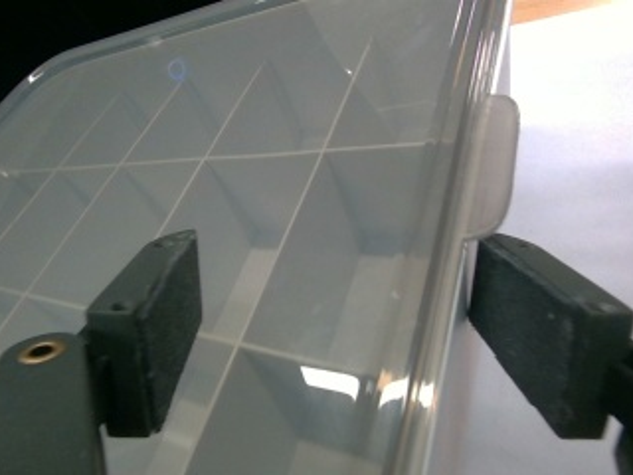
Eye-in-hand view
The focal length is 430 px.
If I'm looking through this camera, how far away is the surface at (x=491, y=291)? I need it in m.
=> Roughly 0.090 m.
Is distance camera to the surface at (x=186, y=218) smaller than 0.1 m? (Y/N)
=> N
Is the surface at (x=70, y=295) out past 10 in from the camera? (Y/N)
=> N
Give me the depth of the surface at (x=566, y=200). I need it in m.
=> It's about 0.178 m away.
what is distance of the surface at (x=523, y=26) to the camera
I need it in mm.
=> Its depth is about 258 mm.
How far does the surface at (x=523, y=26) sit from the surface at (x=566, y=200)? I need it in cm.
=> It comes to 13.8 cm.
